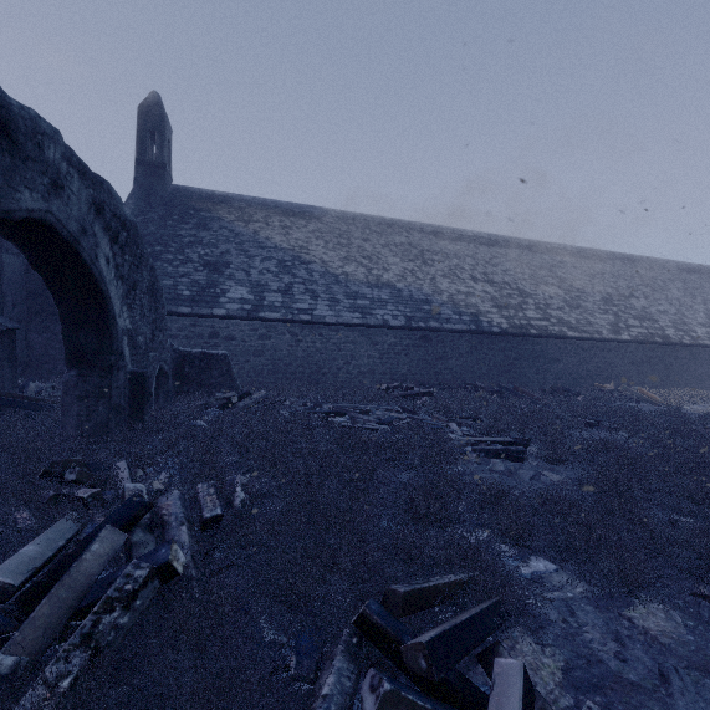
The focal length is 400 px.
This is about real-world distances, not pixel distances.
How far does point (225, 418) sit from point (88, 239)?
4.68 m

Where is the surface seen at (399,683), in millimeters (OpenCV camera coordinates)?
(249, 1799, 2169)

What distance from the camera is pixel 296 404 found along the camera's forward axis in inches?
474

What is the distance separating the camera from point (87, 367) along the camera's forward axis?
731cm

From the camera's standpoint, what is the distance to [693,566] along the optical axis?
4.21m

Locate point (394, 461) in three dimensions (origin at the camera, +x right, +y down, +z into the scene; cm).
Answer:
(74, 195, 724)

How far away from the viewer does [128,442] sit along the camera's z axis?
7549 mm

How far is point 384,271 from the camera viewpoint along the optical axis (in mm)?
18656

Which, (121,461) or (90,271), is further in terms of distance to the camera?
(90,271)

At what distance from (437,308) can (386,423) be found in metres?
9.34

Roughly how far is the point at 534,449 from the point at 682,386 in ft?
60.9

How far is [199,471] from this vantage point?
588 cm

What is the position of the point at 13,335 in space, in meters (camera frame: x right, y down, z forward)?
(-8.24, -0.48, 9.90)

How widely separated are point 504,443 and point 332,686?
24.5ft

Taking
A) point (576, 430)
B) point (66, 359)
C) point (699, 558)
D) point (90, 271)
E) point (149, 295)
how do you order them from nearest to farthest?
1. point (699, 558)
2. point (90, 271)
3. point (66, 359)
4. point (149, 295)
5. point (576, 430)

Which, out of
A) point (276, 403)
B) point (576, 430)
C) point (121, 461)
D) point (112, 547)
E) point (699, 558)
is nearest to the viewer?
point (112, 547)

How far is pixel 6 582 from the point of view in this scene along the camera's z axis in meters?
2.97

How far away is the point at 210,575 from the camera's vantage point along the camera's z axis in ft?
11.9

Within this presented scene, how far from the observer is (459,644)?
8.62 ft

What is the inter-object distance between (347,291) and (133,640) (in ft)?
49.2

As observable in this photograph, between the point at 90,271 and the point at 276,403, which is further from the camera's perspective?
the point at 276,403

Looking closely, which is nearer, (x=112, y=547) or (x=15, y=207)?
(x=112, y=547)

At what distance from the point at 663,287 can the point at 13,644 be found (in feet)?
105
